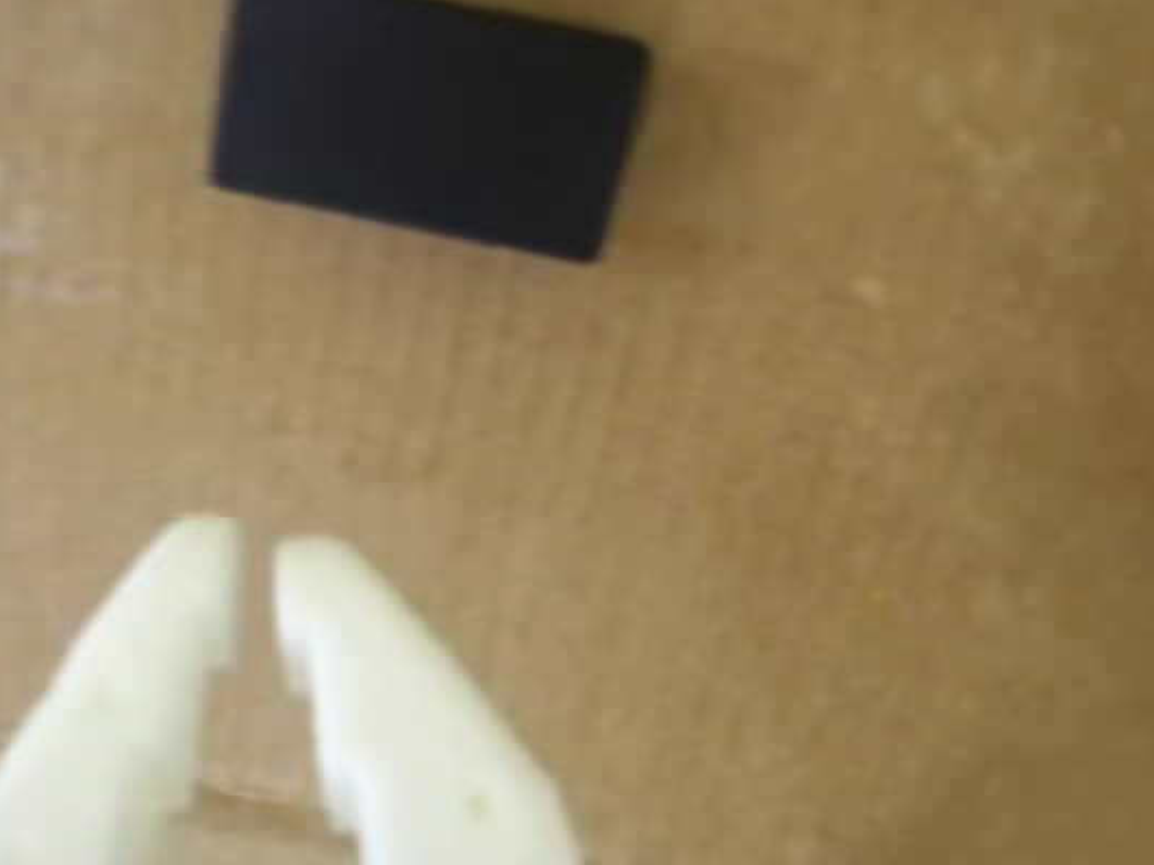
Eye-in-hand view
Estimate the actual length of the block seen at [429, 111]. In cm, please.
around 3.5 cm
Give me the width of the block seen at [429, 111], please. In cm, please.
around 1.9 cm
